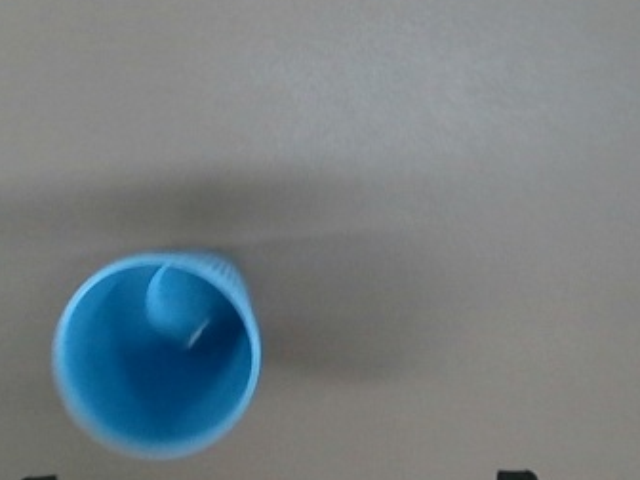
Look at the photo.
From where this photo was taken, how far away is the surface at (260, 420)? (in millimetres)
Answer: Approximately 407 mm.
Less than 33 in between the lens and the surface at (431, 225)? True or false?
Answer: True.
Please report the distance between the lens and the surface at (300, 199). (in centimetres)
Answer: The surface at (300, 199) sits about 38.9 cm away.
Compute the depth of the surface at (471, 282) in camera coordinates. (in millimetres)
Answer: The camera is 397 mm from the surface at (471, 282).
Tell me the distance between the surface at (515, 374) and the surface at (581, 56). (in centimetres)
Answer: Roughly 17.4 cm.
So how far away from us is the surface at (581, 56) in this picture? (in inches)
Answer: It's about 14.9 in away.
